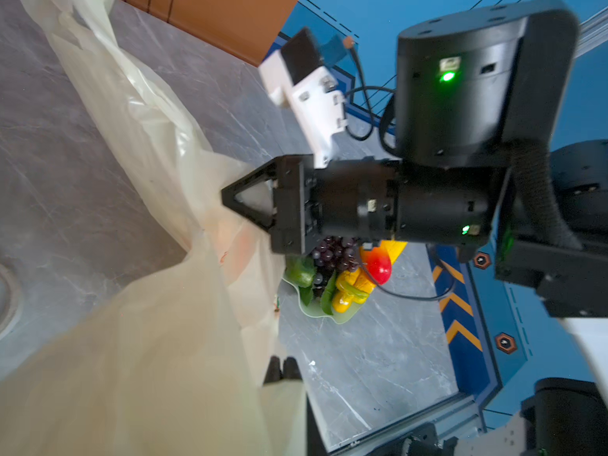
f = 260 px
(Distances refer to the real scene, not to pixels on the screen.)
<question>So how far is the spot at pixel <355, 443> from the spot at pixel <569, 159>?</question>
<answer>510mm</answer>
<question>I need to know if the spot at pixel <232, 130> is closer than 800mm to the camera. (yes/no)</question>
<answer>yes</answer>
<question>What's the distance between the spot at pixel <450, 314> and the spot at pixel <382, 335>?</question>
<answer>338mm</answer>
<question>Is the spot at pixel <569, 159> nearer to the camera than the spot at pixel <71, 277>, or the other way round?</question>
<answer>the spot at pixel <569, 159></answer>
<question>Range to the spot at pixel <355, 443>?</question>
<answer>482mm</answer>
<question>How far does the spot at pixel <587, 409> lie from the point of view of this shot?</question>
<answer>272mm</answer>
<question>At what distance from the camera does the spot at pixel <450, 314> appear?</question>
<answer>819mm</answer>
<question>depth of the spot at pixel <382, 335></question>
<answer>601mm</answer>
